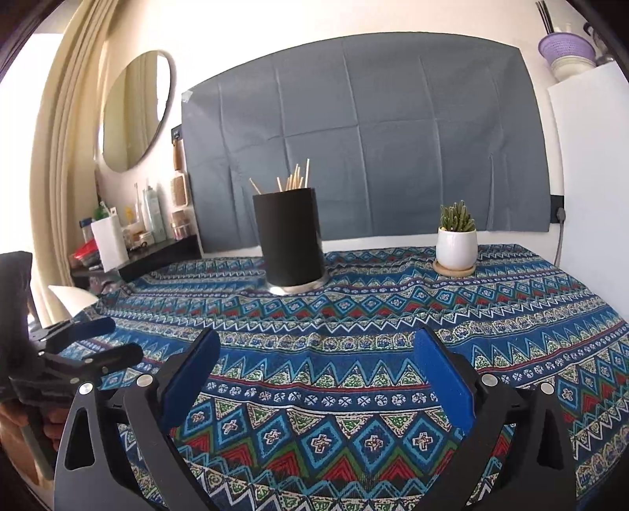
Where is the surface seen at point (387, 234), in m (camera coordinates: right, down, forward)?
(0.196, -0.072, 0.629)

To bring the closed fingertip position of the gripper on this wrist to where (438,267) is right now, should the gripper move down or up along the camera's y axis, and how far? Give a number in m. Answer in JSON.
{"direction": "up", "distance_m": 0.026}

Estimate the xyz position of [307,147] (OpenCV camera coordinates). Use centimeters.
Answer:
(-1.7, -30.7, 60.5)

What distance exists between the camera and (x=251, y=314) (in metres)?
0.339

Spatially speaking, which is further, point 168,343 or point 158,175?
point 158,175

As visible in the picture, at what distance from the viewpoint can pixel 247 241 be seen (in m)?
0.747

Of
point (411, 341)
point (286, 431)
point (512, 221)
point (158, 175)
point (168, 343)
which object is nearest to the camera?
point (286, 431)

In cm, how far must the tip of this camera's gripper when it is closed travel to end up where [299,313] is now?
19.7

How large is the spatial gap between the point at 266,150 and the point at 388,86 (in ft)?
1.280

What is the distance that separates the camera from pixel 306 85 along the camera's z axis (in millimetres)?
545

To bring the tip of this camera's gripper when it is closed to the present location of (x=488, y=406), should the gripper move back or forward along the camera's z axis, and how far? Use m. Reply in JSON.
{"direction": "back", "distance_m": 0.080}

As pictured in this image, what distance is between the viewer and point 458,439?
4.35 inches

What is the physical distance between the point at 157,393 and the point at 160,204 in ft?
3.130

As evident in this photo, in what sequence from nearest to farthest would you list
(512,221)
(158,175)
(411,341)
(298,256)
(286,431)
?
(286,431) → (411,341) → (298,256) → (512,221) → (158,175)

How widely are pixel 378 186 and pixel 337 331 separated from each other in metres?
0.446

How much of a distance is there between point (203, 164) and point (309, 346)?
0.708 metres

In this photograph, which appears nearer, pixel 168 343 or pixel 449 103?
pixel 168 343

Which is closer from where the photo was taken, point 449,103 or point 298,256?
point 298,256

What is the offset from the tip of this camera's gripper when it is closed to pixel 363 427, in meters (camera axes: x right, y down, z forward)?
(0.035, 0.085, 0.015)

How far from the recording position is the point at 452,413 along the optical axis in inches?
2.49

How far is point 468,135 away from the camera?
1.573 ft

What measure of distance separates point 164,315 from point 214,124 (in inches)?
24.01

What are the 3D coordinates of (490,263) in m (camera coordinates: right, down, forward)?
(0.342, 0.003, 0.379)

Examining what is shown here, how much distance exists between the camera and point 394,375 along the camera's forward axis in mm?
191

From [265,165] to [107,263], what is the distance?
21.49 inches

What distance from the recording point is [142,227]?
78.7cm

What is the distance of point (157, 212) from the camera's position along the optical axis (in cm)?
78.1
